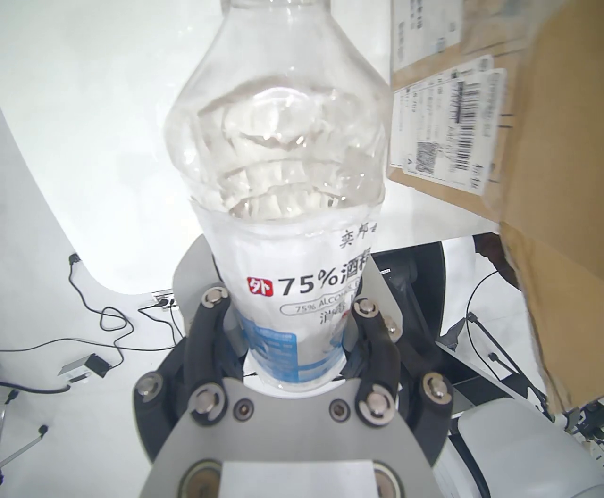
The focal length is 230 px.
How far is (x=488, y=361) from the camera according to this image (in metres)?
1.554

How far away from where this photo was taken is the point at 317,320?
0.084 metres

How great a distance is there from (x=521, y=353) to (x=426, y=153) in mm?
2328

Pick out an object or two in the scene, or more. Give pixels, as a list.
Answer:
- clear alcohol bottle (284, 155)

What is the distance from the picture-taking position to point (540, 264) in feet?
0.424

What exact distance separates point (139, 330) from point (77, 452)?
157.6cm

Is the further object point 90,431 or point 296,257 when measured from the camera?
point 90,431

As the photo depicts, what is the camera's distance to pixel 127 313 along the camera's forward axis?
3.518ft

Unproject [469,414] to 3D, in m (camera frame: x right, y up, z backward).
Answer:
(0.344, -0.317, -0.407)

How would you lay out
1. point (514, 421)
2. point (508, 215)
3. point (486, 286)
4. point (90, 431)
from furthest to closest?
point (90, 431) > point (486, 286) > point (514, 421) > point (508, 215)

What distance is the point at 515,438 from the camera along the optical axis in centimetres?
34.5

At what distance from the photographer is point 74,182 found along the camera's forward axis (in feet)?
0.796

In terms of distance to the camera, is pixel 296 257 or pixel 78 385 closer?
pixel 296 257

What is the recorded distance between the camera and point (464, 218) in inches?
12.43

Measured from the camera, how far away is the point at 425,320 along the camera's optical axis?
0.838m

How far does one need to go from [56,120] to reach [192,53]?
0.525ft

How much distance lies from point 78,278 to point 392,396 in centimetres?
134.8

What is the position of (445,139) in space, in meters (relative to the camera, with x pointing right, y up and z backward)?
(0.120, 0.088, -0.170)
